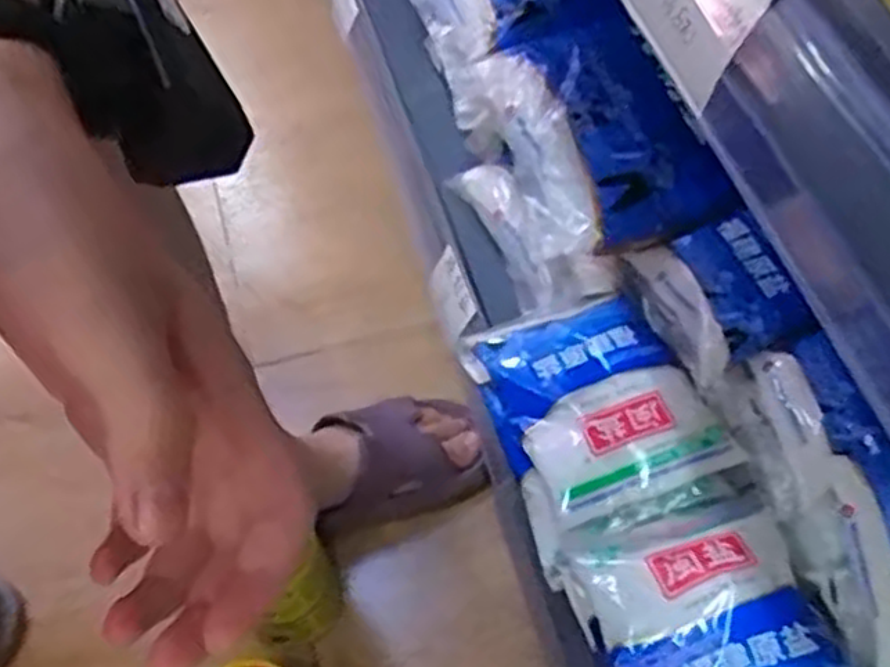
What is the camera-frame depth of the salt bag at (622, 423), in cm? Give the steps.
Edge pixels: (502, 444), (687, 375)
Real size across the view: about 11.6 cm
Size in pixels = sqrt((687 - 502)^2 + (444 - 375)^2) = 197 px
Focal length: about 920 px
Depth = focal length * real size / size in pixels = 920 * 11.6 / 197 = 54.2 cm
